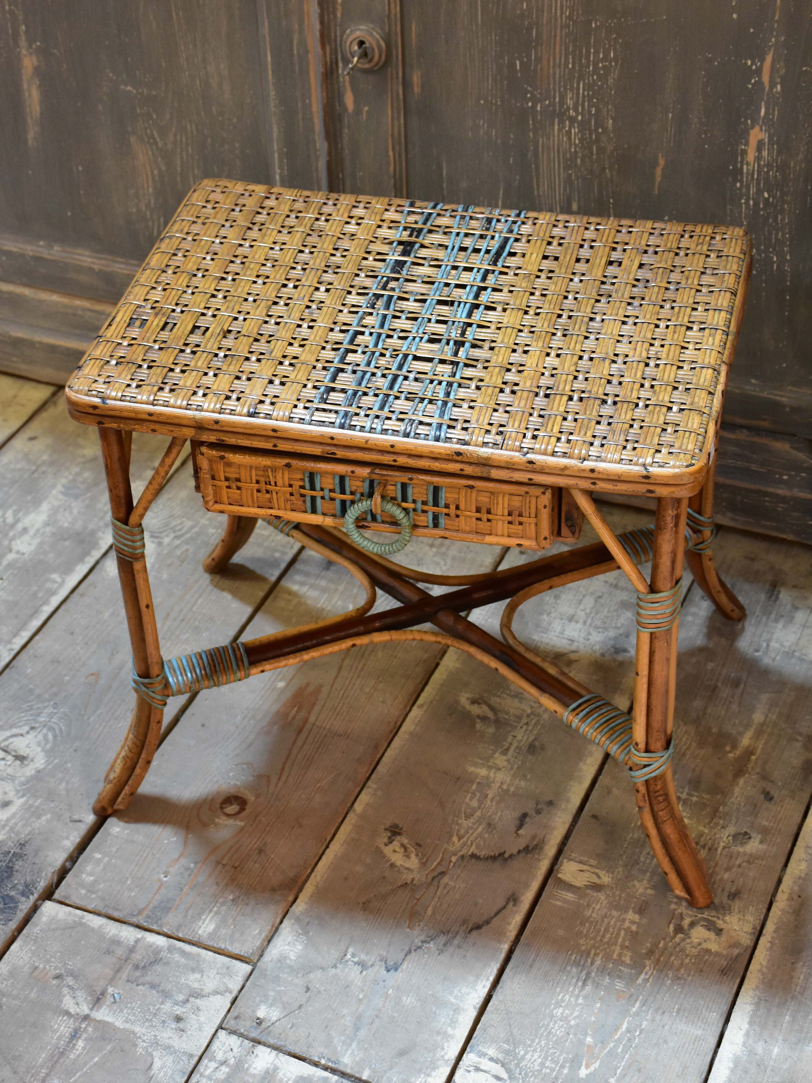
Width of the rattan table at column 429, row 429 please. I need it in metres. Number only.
0.59
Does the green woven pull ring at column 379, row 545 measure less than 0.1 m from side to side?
yes
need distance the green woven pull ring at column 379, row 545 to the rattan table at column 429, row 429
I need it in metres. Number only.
0.16
